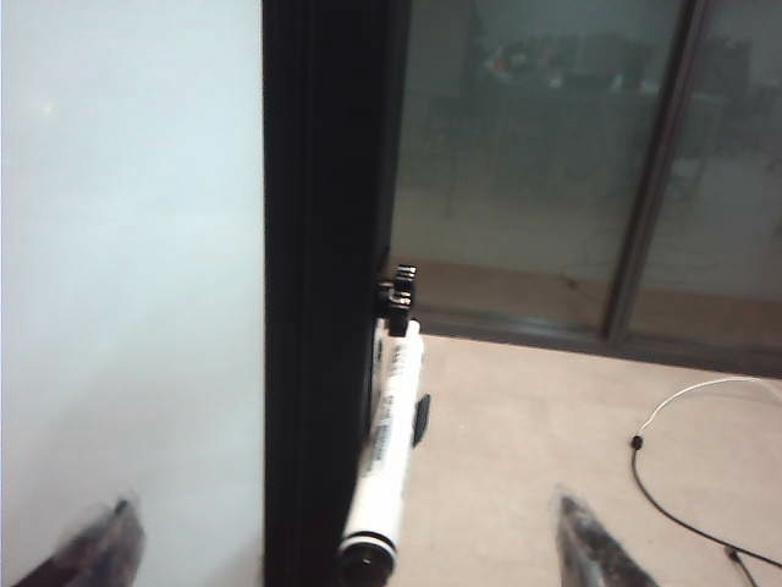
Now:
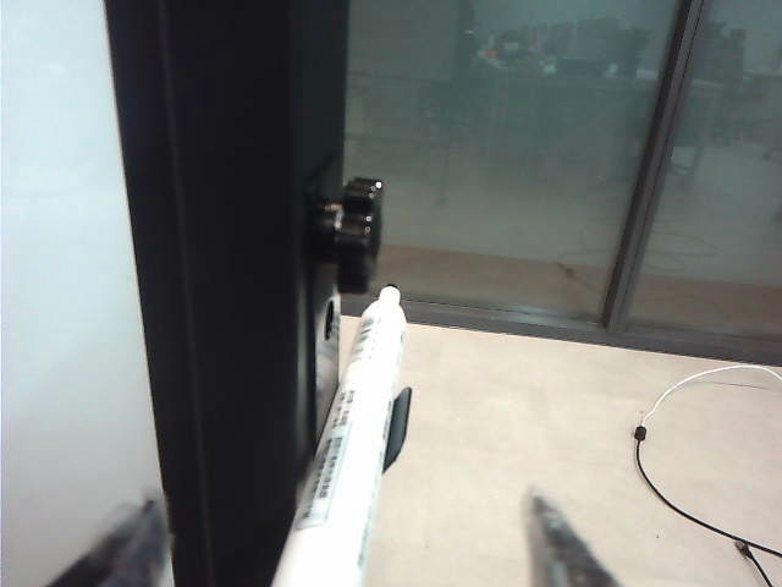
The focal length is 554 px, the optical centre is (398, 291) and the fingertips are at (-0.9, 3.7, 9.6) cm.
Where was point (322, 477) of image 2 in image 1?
[376, 448]
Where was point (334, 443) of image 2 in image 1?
[382, 428]
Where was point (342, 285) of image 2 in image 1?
[391, 332]
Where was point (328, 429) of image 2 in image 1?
[376, 420]
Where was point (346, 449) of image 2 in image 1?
[391, 433]
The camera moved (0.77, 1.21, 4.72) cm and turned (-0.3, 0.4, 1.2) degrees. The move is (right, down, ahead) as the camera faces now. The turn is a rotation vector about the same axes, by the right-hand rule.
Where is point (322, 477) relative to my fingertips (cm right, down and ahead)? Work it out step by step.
Match in image 1: (376, 448)
Lens distortion: small
Corrected for the turn = (376, 448) rotated by (0.3, -0.4, -1.2) degrees = (375, 445)
Shift in x = 375 − 322 = 53 px
Pixels from centre = 375 − 398 = -23 px
Depth = (focal length × move right − pixels from centre × move ahead) ÷ shift = (554 × 0.77 − (-23) × 4.72) ÷ 53 = (426.58 − (-108.56)) ÷ 53 = 535.14 ÷ 53 = 10.1 cm
Right of the camera = (x − centre x) × depth ÷ focal length = (322 − 398) × 10.1 ÷ 554 = -1.4 cm
Down from the camera = (y − centre y) × depth ÷ focal length = (477 − 291) × 10.1 ÷ 554 = 3.4 cm
Offset = (right, down, depth) − fingertips = (-1.4, 3.4, 10.1) − (-0.9, 3.7, 9.6) = (-0.5, -0.3, 0.5) cm
If I closed now, would that point be between the fingertips? maybe
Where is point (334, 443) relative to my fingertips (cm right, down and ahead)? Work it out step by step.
Match in image 1: (382, 428)
Lens distortion: small
Corrected for the turn = (382, 428) rotated by (0.3, -0.4, -1.2) degrees = (381, 425)
Shift in x = 381 − 334 = 47 px
Pixels from centre = 381 − 398 = -17 px
Depth = (focal length × move right − pixels from centre × move ahead) ÷ shift = (554 × 0.77 − (-17) × 4.72) ÷ 47 = (426.58 − (-80.24)) ÷ 47 = 506.82 ÷ 47 = 10.8 cm
Right of the camera = (x − centre x) × depth ÷ focal length = (334 − 398) × 10.8 ÷ 554 = -1.2 cm
Down from the camera = (y − centre y) × depth ÷ focal length = (443 − 291) × 10.8 ÷ 554 = 3.0 cm
Offset = (right, down, depth) − fingertips = (-1.2, 3.0, 10.8) − (-0.9, 3.7, 9.6) = (-0.3, -0.7, 1.2) cm
If I closed now, would that point be between the fingertips? maybe
